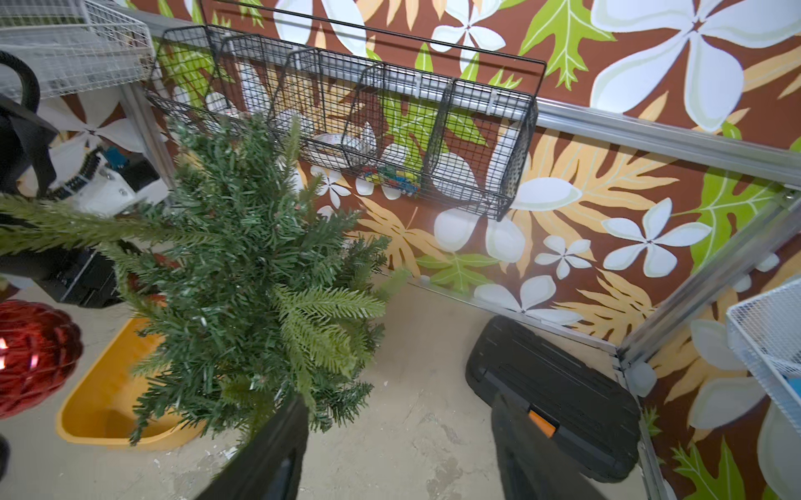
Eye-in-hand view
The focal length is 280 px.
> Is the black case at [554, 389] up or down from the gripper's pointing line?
down
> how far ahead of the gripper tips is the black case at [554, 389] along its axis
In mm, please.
240 mm
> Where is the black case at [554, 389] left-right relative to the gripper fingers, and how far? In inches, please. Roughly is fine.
right by 9 in
